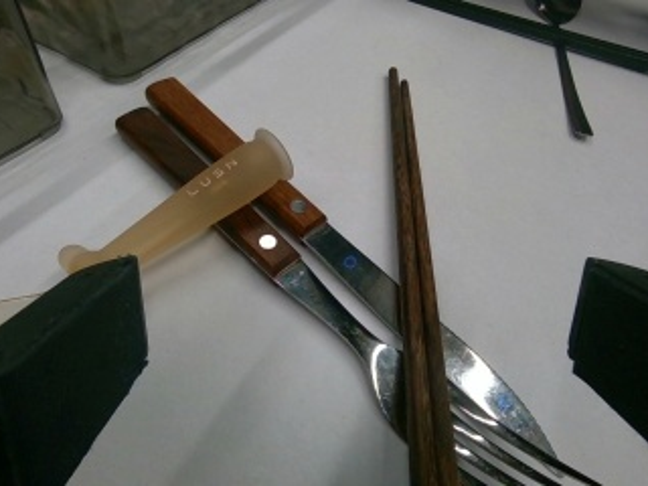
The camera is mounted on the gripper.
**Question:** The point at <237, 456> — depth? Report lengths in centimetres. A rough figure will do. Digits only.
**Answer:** 12

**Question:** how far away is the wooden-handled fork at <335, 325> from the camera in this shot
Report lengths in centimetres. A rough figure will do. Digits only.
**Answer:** 14

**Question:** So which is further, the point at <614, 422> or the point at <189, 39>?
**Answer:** point at <189, 39>

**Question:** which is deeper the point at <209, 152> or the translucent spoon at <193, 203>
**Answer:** point at <209, 152>

